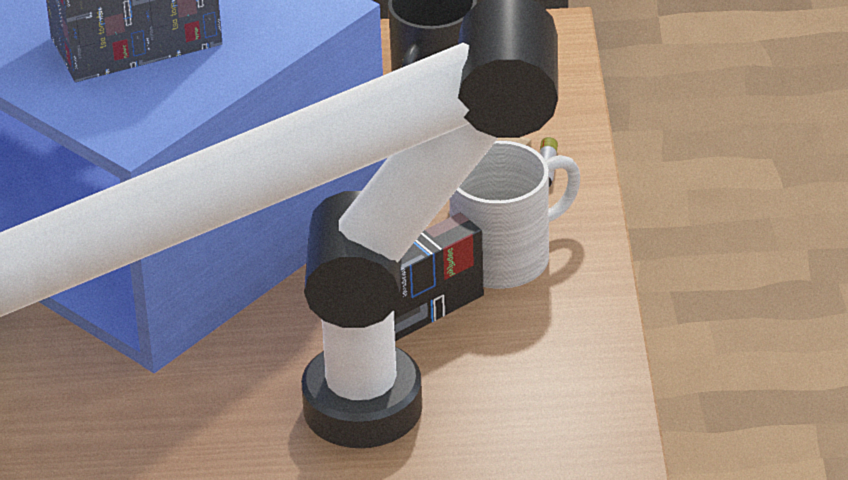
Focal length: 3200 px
distance from the mug located at column 513, row 210 to the box located at column 439, row 274 is roughly 0.07 metres
Measured from the camera, the spot at column 625, row 391 is 2.40 metres away.
Relative to the camera, the box located at column 439, row 274 sits at a depth of 2.44 metres.
The camera sees the spot at column 8, row 409 at a depth of 2.40 metres.
The mug located at column 513, row 210 sits 2.44 metres from the camera.
From where the picture was taken, the spot at column 417, row 249 is about 2.43 metres away.
